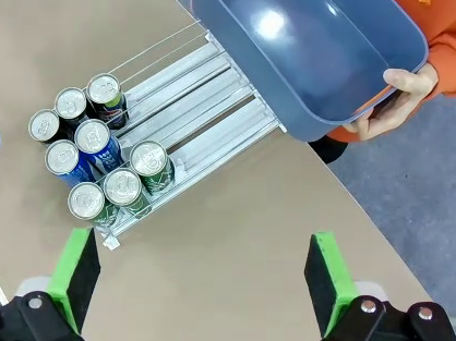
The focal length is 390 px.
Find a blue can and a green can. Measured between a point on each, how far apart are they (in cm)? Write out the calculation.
Blue can: at (95, 142), depth ≈ 54.0 cm
Green can: at (124, 192), depth ≈ 51.5 cm
Difference in the image plane ≈ 8.1 cm
Depth difference = 54.0 - 51.5 = 2.5 cm
Distance = sqrt(difference in the image plane^2 + depth difference^2) = sqrt(8.1^2 + 2.5^2) = 8.5 cm
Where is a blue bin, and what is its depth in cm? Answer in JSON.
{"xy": [303, 20], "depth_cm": 54.0}
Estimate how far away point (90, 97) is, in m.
0.596
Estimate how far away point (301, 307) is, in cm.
58.2
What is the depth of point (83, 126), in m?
0.549
